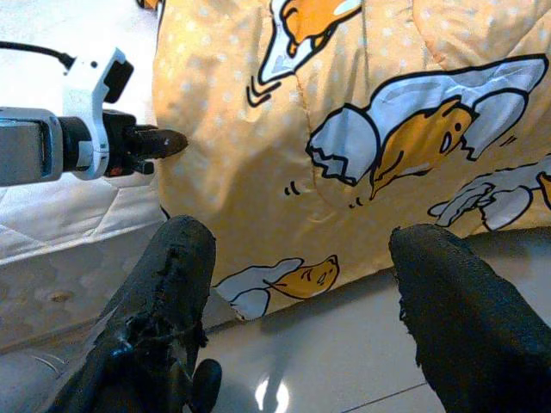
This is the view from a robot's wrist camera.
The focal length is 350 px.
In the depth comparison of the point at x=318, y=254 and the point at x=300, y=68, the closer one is the point at x=300, y=68.
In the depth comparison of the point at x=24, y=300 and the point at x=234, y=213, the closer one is the point at x=234, y=213.
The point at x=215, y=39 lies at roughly 396 mm from the camera.
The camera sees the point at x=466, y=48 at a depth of 395 mm.
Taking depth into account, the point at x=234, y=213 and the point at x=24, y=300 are 344 mm apart.
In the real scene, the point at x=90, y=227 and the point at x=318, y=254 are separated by 340 mm, point to point.
